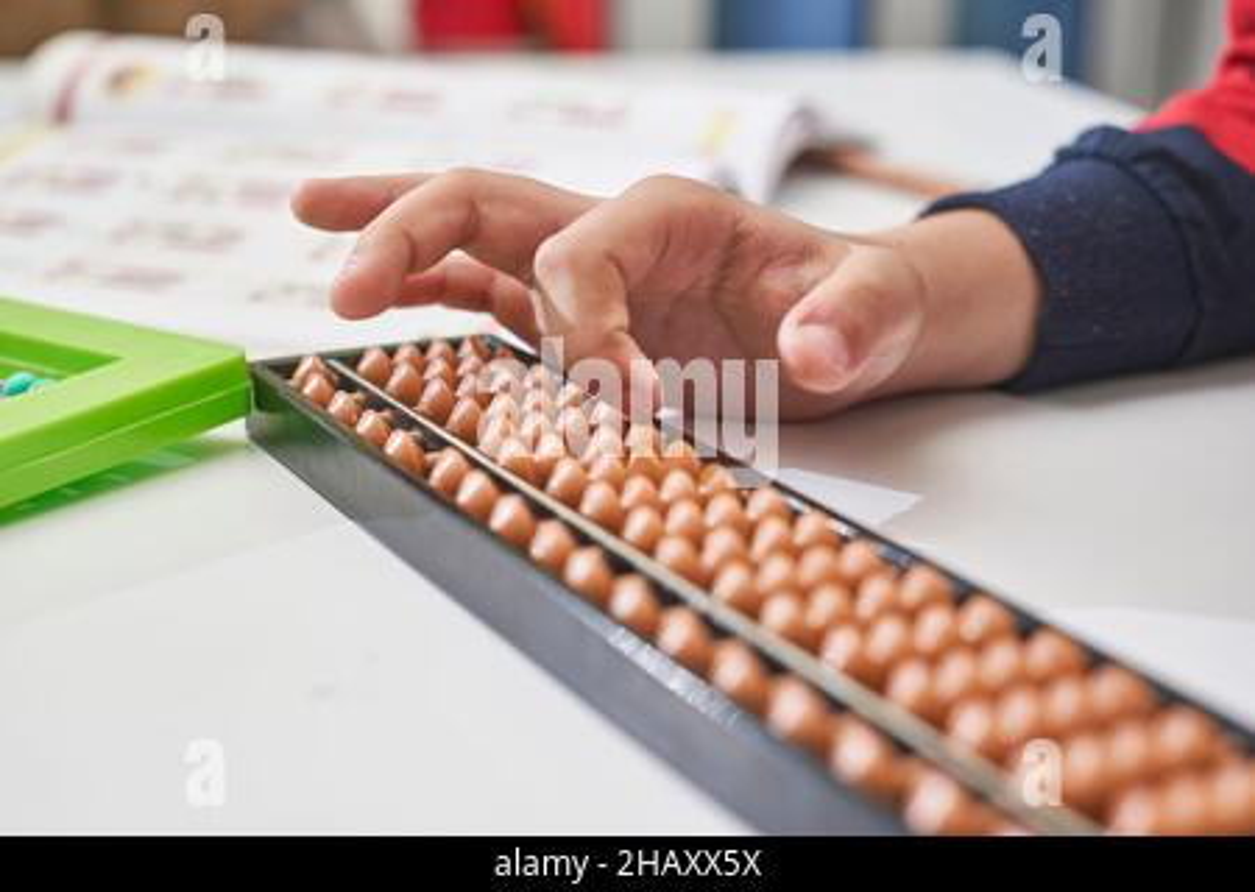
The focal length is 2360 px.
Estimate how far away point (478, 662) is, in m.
0.457
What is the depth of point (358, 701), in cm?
44.3
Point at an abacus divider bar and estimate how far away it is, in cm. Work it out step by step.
Location: (771, 645)
Opposite edges: (330, 360), (1077, 834)
Apparent size = sqrt((1077 - 330)^2 + (834 - 360)^2) = 885 px
Actual size: about 14.9 cm
Depth = focal length * actual size / apparent size = 2360 * 14.9 / 885 = 39.7 cm
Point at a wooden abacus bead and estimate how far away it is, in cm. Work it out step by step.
Location: (865, 759)
Opposite edges: (838, 726), (899, 795)
Apparent size = sqrt((899 - 838)^2 + (795 - 726)^2) = 92 px
Actual size: about 1.6 cm
Depth = focal length * actual size / apparent size = 2360 * 1.6 / 92 = 41.0 cm
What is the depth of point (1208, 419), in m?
0.583
